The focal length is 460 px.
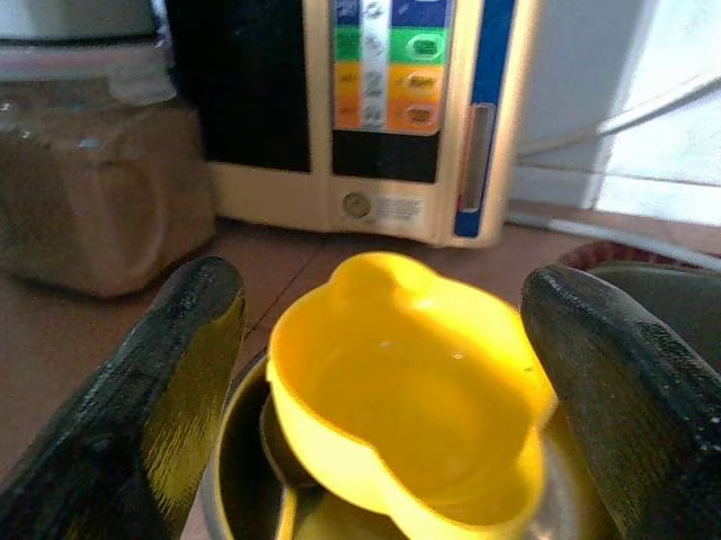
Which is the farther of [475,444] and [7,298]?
[7,298]

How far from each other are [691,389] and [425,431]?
0.14 meters

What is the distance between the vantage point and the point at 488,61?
263 mm

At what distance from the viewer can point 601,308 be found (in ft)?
0.26

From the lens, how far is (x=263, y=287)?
311 mm

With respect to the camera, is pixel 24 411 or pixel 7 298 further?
pixel 7 298

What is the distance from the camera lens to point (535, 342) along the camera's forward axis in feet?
0.32

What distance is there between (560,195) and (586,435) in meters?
0.41

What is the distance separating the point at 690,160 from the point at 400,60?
1.004ft

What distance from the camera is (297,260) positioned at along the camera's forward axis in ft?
1.12

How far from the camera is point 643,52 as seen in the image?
0.38 metres

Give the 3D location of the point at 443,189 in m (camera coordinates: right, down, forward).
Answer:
(0.054, -0.054, 0.306)

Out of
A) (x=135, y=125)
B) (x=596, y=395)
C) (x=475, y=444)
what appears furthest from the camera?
(x=135, y=125)

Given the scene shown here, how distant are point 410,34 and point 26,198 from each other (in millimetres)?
237

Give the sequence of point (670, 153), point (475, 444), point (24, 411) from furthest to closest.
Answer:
point (670, 153) > point (24, 411) > point (475, 444)

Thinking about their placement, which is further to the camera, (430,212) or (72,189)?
(430,212)

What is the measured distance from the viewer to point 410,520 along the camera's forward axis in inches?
5.01

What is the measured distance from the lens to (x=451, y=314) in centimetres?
21.2

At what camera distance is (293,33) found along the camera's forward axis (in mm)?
277

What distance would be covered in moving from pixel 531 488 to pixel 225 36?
0.30m

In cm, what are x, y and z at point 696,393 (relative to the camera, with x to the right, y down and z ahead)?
(4.5, 1.7, 6.1)

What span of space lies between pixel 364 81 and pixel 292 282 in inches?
5.52

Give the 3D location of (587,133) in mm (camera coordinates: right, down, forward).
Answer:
(205, -125, 412)
